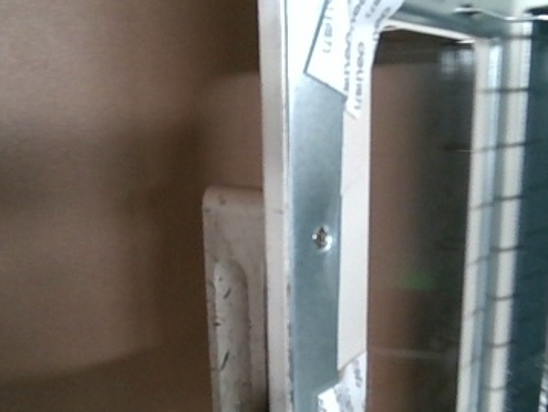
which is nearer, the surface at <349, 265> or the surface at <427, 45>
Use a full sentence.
In the comparison between the surface at <349, 265> and the surface at <427, 45>, the closer to the camera is the surface at <349, 265>.
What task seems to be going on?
Unclear; possibly opening or closing a door
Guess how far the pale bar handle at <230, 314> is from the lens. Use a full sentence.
Seen from the camera, the pale bar handle at <230, 314> lies at a depth of 15.5 centimetres.
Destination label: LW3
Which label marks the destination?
The destination is labelled LW3.
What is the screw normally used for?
Fastening parts together
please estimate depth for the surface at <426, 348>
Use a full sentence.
In this image, the depth of the surface at <426, 348> is roughly 31.1 centimetres.
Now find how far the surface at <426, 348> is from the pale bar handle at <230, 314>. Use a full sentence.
Measured in 3D, the distance from the pale bar handle at <230, 314> to the surface at <426, 348> is 18.8 centimetres.
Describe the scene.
A close, slightly blurry view shows the pale edge of a frame or door with a grey metal strip and a screw in it. Pieces of white printed tape are stuck along the strip, and a worn, pale handle-like part sits to its left. The left side is a plain brown surface, and a dim, glassy-looking area with pale upright bars is on the right.
